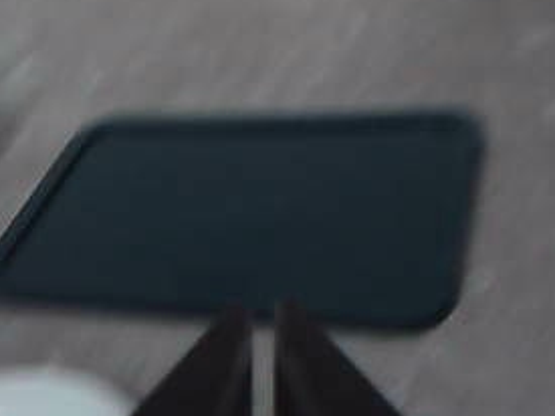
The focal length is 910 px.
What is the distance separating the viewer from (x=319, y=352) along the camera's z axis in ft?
0.350

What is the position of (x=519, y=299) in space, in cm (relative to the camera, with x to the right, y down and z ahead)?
(10.8, 4.1, 41.7)

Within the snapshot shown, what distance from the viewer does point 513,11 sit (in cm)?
59.2

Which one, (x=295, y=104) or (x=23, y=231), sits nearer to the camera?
(x=23, y=231)

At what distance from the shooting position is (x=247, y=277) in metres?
0.463

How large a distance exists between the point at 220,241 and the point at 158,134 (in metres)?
0.122

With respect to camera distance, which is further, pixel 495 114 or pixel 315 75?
pixel 315 75

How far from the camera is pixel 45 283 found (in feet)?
1.632

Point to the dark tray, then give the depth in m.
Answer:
(245, 215), 0.501 m

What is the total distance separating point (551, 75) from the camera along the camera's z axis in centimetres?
53.2

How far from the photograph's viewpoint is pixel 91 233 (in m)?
0.521

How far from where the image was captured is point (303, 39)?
2.077 ft

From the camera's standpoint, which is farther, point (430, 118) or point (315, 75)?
point (315, 75)

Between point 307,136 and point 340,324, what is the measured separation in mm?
147

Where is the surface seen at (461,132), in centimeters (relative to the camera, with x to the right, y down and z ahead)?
(10.2, -4.2, 50.6)

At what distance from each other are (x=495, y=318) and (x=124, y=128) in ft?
0.948

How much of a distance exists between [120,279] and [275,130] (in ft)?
0.447

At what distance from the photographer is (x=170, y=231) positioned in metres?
0.506
